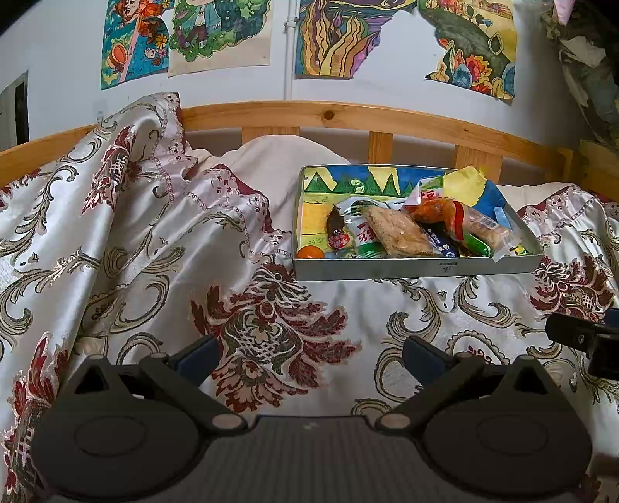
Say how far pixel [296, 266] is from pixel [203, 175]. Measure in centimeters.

From pixel [296, 266] to pixel [203, 175] it is 20.1 centimetres.

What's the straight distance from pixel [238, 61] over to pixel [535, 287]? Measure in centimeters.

The straight-line distance between pixel [238, 61] and pixel [535, 287] is 70.4 centimetres.

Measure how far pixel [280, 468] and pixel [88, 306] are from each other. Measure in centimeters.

The distance of pixel [280, 468] from pixel [88, 306] is about 28.4 centimetres.

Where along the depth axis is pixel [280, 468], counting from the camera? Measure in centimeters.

The image puts pixel [280, 468] at a depth of 4.5 centimetres.

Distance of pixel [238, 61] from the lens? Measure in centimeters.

The distance from the camera to pixel [238, 61] is 50.5 centimetres.

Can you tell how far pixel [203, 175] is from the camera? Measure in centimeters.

The depth at pixel [203, 175] is 37.9 centimetres.

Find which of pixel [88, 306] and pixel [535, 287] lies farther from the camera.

Of pixel [88, 306] and pixel [535, 287], the one sitting further away is pixel [535, 287].

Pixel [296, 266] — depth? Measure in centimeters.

Along the camera's viewing axis, pixel [296, 266] is 32.3 centimetres out.

